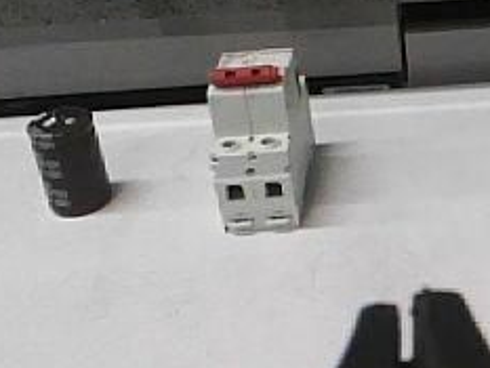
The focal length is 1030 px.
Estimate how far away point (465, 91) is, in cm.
58.7
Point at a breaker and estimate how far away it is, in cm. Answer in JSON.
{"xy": [255, 89], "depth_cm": 46.2}
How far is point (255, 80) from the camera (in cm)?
46.4
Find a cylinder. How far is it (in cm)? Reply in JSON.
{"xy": [64, 141], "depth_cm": 48.7}
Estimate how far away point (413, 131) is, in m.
0.550
